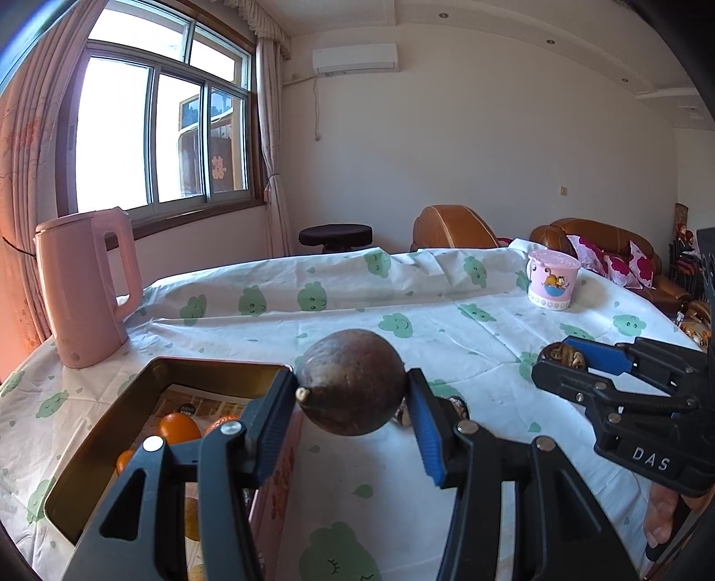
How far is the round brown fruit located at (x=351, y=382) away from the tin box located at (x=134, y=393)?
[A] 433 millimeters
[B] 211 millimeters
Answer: [B] 211 millimeters
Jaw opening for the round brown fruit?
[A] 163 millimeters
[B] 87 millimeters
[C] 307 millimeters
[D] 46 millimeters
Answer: [D] 46 millimeters
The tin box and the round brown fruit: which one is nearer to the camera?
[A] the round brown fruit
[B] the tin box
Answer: [A] the round brown fruit
